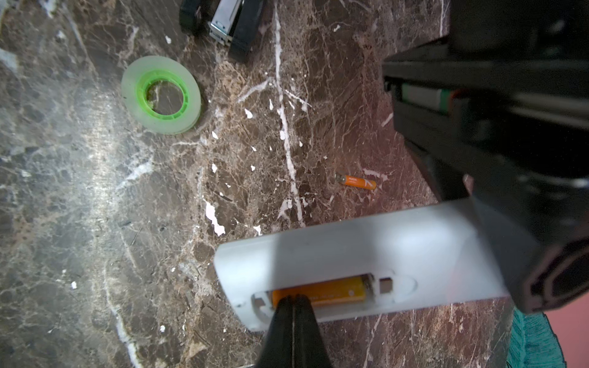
Going straight from the remote near (367, 255) to the table near (96, 223) covers 19.1 cm.
Of the remote near (367, 255) and the table near (96, 223), the one farther from the camera is the table.
Looking through the camera, the spot at pixel (231, 355) is about 20.2 cm away.
Depth comparison of the battery near (321, 291) and the spot at pixel (348, 36): the farther is the spot at pixel (348, 36).
Along the camera's viewing axis, the spot at pixel (58, 249) is 14.7 cm out.
